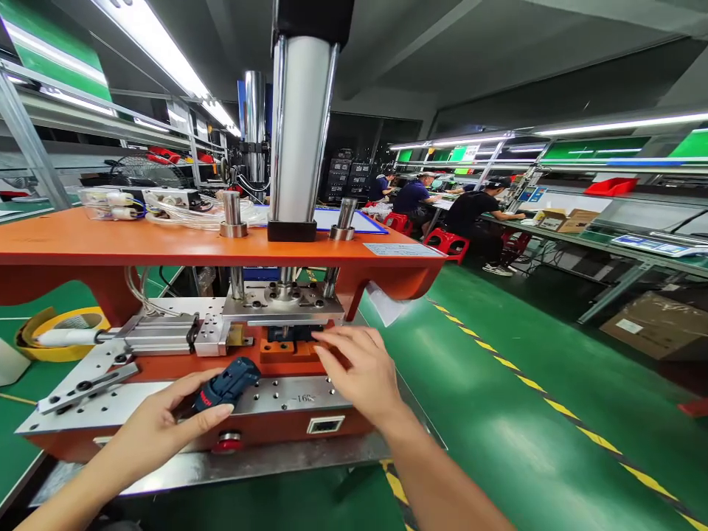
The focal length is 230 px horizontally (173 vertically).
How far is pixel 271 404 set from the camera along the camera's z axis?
0.945 feet

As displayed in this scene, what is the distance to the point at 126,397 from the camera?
0.243 m

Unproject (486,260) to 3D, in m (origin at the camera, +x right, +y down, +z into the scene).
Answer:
(1.489, -0.093, 3.144)

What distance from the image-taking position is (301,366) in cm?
33.1

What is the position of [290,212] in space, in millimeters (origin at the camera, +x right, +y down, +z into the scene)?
(-63, -70, 223)

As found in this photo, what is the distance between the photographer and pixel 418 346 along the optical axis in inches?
64.16

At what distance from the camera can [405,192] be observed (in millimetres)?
3306

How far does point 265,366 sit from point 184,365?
0.385 ft

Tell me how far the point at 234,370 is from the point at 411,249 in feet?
0.858

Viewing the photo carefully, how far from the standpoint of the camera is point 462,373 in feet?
4.843

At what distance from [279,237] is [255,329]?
0.253 m

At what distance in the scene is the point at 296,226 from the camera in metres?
0.226

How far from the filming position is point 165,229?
0.725ft

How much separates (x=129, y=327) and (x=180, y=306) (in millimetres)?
146

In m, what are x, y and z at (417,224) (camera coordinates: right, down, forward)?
(0.865, -0.774, 3.580)

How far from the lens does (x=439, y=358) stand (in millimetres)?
1566
